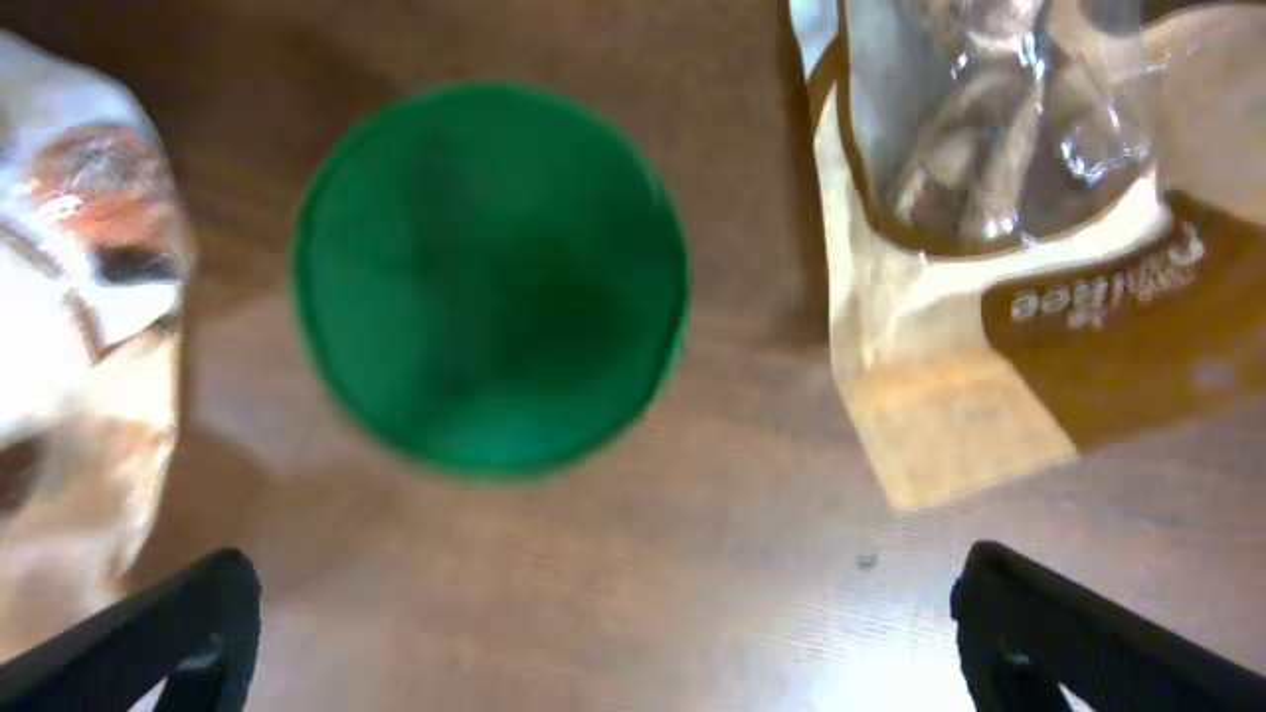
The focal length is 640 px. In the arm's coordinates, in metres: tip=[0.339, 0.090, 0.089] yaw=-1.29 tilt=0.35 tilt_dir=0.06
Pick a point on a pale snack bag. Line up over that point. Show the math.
Pale snack bag: at (1039, 129)
Going straight down, the gripper lands at: (605, 430)
Offset right in the image ~ 0.108 m
Offset up in the image ~ 0.083 m
Image right, in the arm's axes = (cos(yaw), sin(yaw)) = (cos(-1.29), sin(-1.29)) = (0.277, -0.961)
Image up, in the arm's axes = (-sin(yaw), cos(yaw)) = (0.961, 0.277)
Move = offset right * image right + offset up * image up = 0.108 * (0.277, -0.961) + 0.083 * (0.961, 0.277) = (0.110, -0.081) m
New position = tip + move = (0.339, 0.090) + (0.110, -0.081) = (0.449, 0.009) m
Distance to move = sqrt(0.110**2 + (-0.081)**2) = 0.137 m
Lined up before moving (within 0.02 m)? 0.137 >= 0.02, so no
